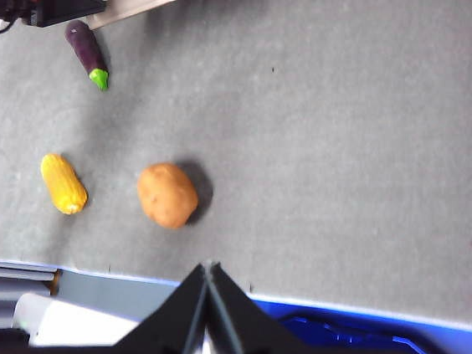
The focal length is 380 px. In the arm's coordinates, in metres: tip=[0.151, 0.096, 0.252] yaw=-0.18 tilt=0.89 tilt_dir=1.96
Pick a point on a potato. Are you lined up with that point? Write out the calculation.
Potato: at (167, 194)
Spot straight below the gripper: (375, 320)
Offset right in the image ≈ -0.187 m
Offset up in the image ≈ 0.133 m
Image right, in the arm's axes = (cos(yaw), sin(yaw)) = (cos(-0.18), sin(-0.18)) = (0.984, -0.179)
Image up, in the arm's axes = (-sin(yaw), cos(yaw)) = (0.179, 0.984)
Move = offset right × image right + offset up × image up = -0.187 × (0.984, -0.179) + 0.133 × (0.179, 0.984) = (-0.160, 0.164) m
Target = tip + move = (0.151, 0.096) + (-0.160, 0.164) = (-0.009, 0.260) m
Length of the move = √((-0.160)² + 0.164²) = 0.229 m
Lined up (within 0.02 m)? 0.229 ≥ 0.02, so no
